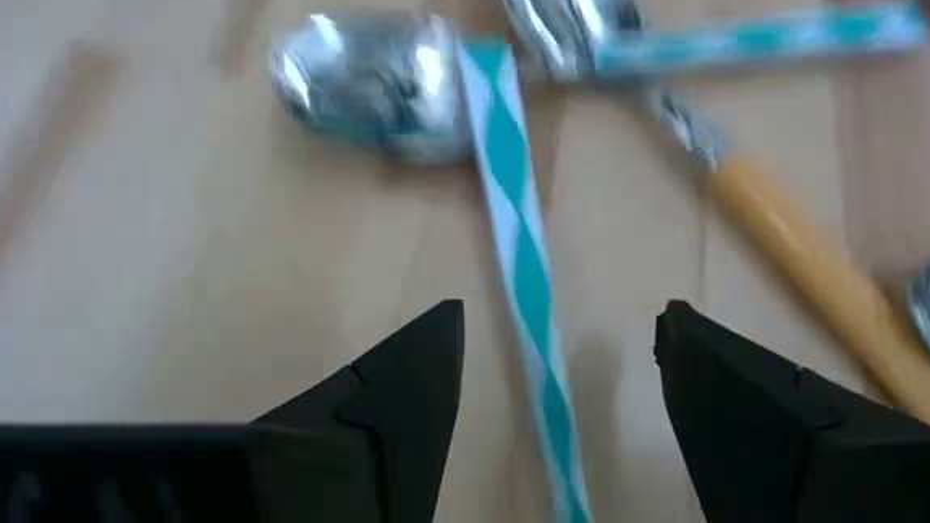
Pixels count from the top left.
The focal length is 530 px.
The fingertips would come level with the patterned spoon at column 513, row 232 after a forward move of 2.0 cm.
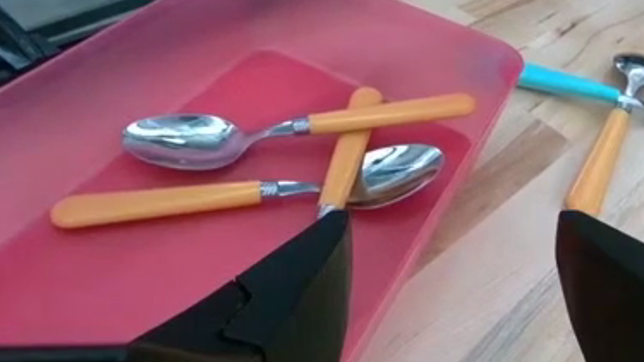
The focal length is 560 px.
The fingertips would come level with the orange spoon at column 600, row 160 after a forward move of 21.7 cm.
